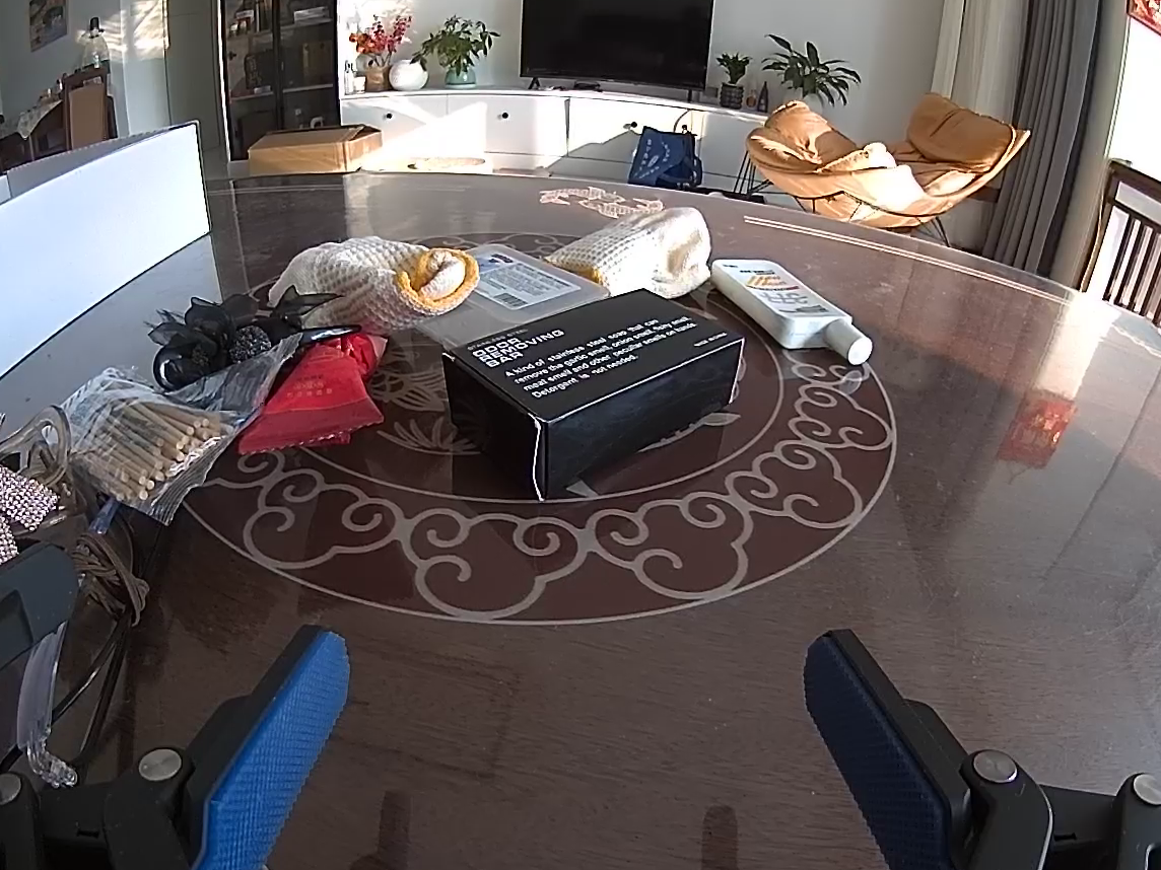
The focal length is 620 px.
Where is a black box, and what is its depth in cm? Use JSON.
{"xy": [562, 394], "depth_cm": 19.3}
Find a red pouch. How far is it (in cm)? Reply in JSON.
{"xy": [320, 404], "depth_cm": 17.7}
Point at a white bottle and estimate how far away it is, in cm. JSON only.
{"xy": [789, 307], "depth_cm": 30.7}
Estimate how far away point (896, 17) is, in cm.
200.7
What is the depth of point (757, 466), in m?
0.224
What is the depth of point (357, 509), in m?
0.194
